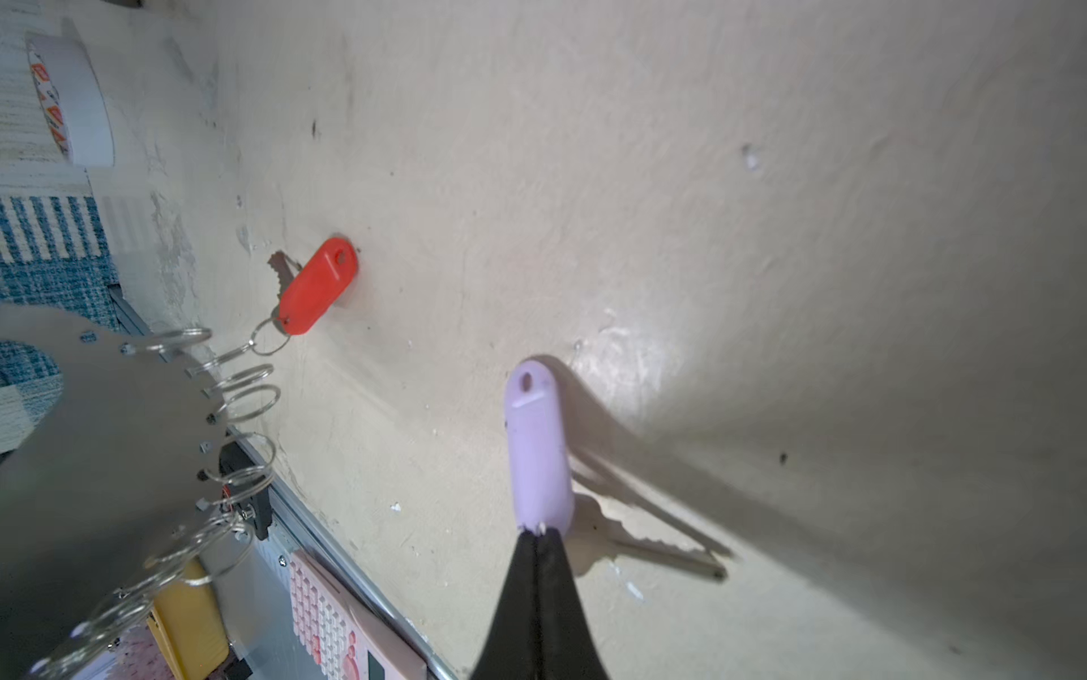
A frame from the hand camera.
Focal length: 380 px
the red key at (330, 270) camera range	155 millimetres
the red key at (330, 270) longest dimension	48 millimetres
